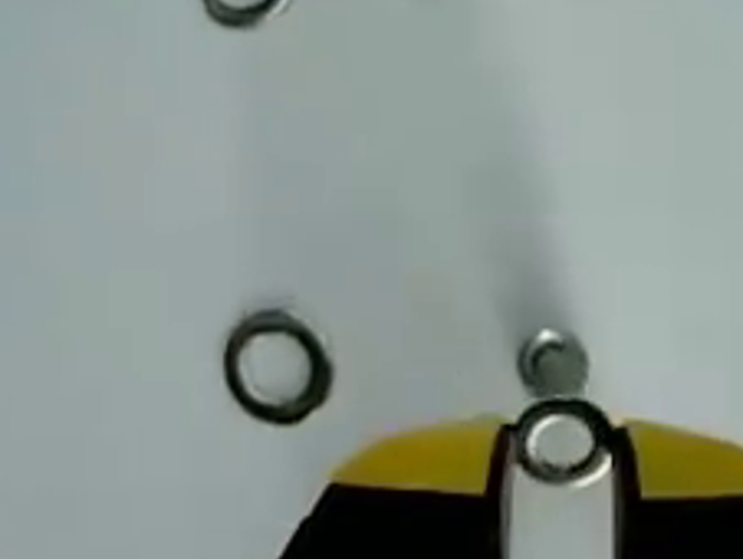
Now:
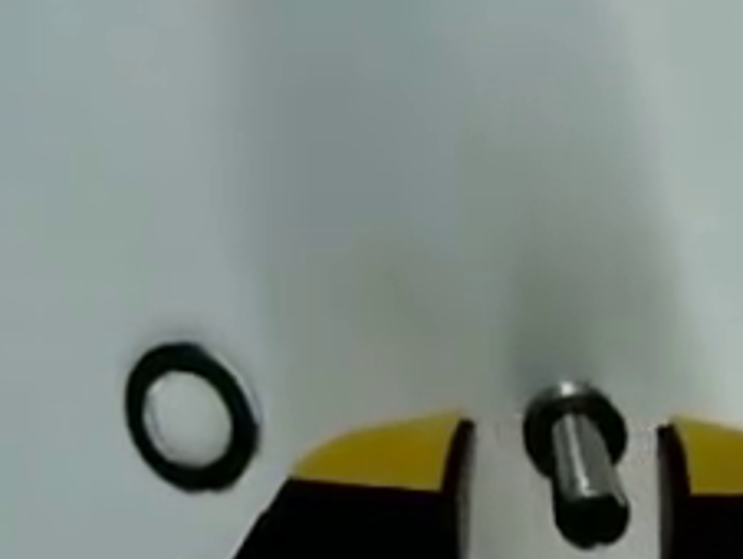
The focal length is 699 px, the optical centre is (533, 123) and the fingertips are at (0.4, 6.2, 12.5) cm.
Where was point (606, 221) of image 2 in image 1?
[586, 245]
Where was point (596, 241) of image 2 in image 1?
[580, 260]
